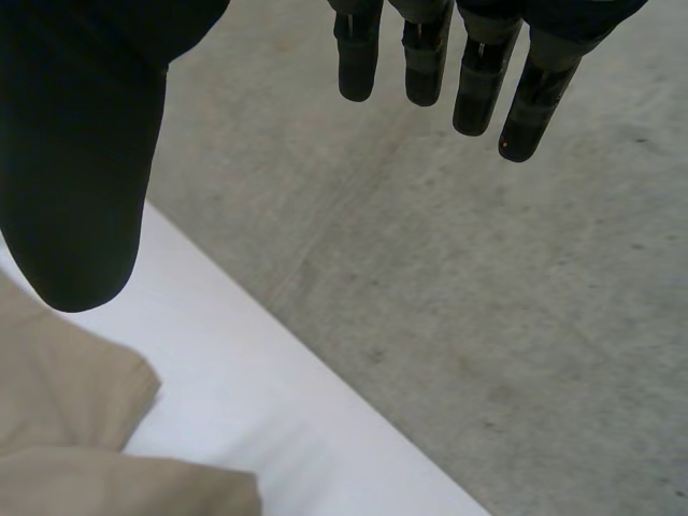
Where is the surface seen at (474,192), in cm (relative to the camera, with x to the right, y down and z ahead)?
(20.8, -9.5, 65.4)

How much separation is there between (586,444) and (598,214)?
332 millimetres

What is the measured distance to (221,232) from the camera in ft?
2.664

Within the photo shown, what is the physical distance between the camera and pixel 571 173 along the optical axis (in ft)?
1.992

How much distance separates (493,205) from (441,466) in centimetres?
42.1

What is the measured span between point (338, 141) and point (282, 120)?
11.7cm

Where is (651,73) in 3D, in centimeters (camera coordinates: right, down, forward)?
(42.4, -24.6, 57.0)

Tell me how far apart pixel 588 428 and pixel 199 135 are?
2.716 feet

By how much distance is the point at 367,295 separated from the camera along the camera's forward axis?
0.716 m

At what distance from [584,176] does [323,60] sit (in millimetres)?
463

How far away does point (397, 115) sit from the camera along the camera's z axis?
2.280ft

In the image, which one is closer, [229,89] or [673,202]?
[673,202]

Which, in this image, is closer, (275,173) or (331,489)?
(331,489)

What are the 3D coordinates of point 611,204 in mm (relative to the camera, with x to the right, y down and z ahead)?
(381, -70, 590)

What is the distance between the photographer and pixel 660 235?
571 mm

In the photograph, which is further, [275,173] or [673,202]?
[275,173]

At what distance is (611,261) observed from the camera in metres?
0.591

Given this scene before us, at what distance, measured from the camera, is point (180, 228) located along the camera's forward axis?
84.3cm

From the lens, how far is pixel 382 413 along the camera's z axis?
0.706 m

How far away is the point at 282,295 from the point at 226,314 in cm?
11.4

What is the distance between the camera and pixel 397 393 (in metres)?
0.700
